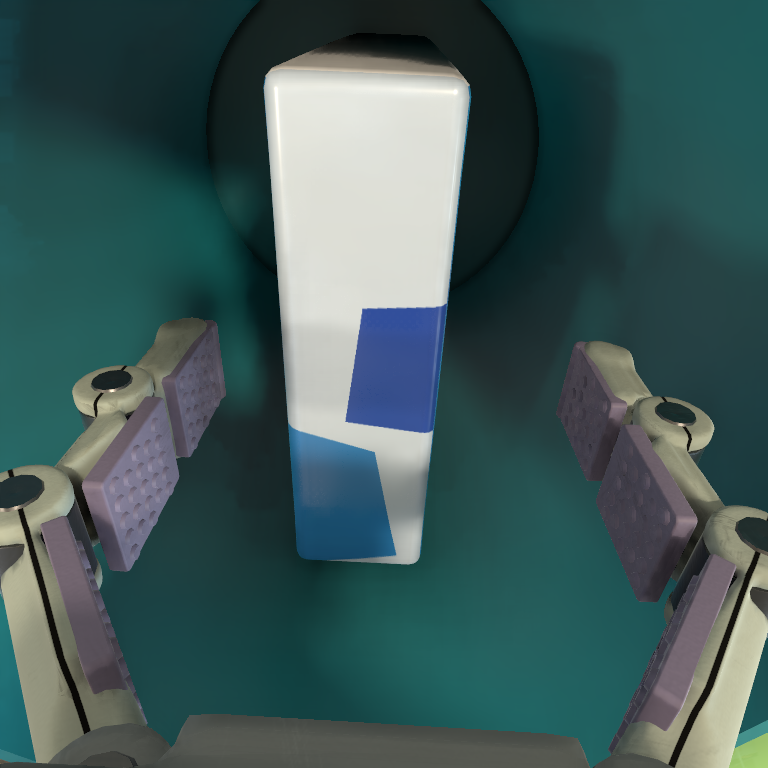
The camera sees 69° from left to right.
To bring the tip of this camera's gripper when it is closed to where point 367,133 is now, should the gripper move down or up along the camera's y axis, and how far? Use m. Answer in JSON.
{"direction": "up", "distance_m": 0.051}

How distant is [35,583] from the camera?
7.5cm

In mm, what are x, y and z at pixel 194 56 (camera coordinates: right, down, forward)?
(-91, -158, 270)

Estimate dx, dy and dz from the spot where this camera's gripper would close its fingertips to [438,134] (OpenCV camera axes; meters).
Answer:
(0.009, -0.050, -0.027)

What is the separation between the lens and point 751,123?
0.407 ft

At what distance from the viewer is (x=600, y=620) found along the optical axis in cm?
16.7

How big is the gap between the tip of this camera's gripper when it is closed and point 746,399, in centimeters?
9.3

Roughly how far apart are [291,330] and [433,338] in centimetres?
3.5

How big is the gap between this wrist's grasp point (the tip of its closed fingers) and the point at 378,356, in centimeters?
0.8

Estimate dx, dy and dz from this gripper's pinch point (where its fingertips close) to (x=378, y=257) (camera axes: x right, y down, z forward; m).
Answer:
(-0.003, -0.029, -0.012)

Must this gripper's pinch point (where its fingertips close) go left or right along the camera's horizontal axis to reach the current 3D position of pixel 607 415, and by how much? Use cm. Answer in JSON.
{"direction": "right", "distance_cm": 4.5}

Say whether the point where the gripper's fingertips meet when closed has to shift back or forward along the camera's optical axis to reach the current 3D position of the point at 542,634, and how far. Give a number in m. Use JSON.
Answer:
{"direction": "forward", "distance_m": 0.037}

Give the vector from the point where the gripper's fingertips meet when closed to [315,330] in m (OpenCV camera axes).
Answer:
(-0.019, -0.013, -0.001)

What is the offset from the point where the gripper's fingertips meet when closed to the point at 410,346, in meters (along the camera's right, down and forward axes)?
(0.005, -0.009, 0.001)

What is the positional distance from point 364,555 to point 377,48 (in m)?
0.151

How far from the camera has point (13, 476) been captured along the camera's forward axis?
9.0 cm

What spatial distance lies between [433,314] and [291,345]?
0.120 feet

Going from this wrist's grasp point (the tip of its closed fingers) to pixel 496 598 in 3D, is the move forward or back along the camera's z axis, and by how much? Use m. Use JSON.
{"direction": "forward", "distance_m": 0.055}

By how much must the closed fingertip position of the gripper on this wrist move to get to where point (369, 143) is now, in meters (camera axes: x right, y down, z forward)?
(-0.005, -0.049, -0.025)

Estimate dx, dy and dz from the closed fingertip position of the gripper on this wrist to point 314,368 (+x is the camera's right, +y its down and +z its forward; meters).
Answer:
(-0.020, -0.004, 0.005)
